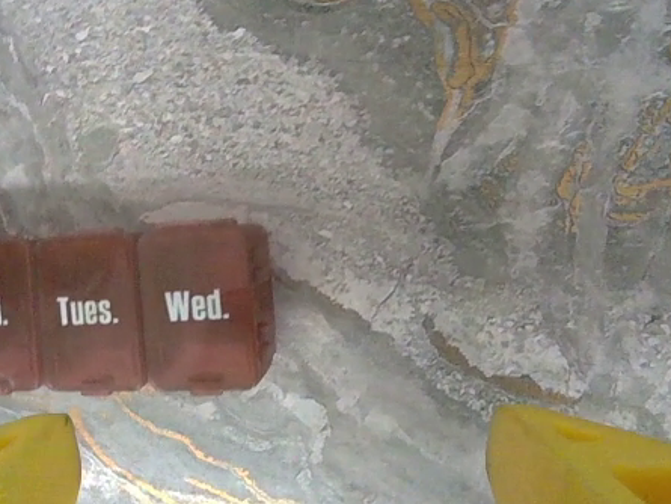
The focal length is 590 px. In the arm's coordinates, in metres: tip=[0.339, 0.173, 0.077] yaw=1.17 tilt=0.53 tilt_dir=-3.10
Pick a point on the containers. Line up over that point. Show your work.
Containers: at (101, 310)
Going straight down, the gripper lands at: (339, 359)
Gap right in the picture ~ -0.054 m
Gap up in the picture ~ 0.015 m
Picture right, in the arm's axes = (cos(yaw), sin(yaw)) = (cos(1.17), sin(1.17)) = (0.390, 0.921)
Picture up, in the arm's axes = (-sin(yaw), cos(yaw)) = (-0.921, 0.390)
Move = gap right * picture right + gap up * picture up = -0.054 * (0.390, 0.921) + 0.015 * (-0.921, 0.390) = (-0.035, -0.044) m
Target = tip + move = (0.339, 0.173) + (-0.035, -0.044) = (0.304, 0.129) m
Length of the move = sqrt((-0.035)**2 + (-0.044)**2) = 0.056 m
Already lined up (within 0.02 m)? 0.056 >= 0.02, so no
